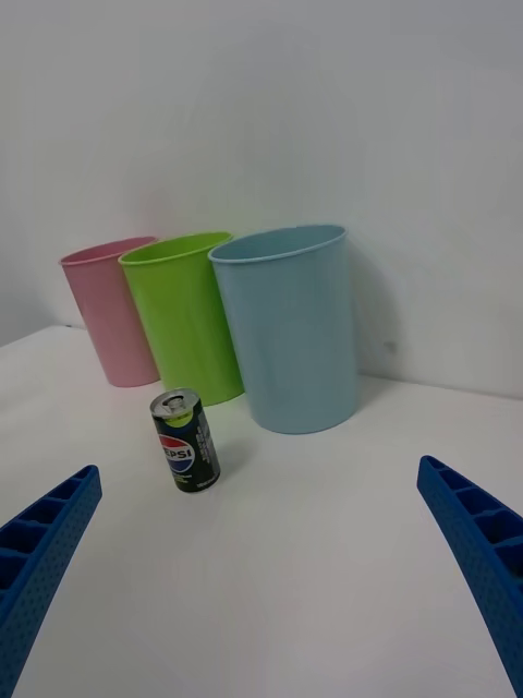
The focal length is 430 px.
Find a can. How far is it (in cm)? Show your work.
Position in the image: (185, 441)
Edges: (170, 390), (202, 491)
Size in the image = √((202 - 170)² + (491 - 390)²) = 106 px
Physical size ≈ 11.4 cm
Distance from the camera = focal length × physical size / size in the image = 430 × 11.4 / 106 = 46.2 cm
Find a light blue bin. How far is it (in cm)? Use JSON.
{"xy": [288, 325], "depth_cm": 47.0}
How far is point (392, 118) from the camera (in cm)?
46.1
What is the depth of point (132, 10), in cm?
59.0
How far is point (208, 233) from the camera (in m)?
0.659
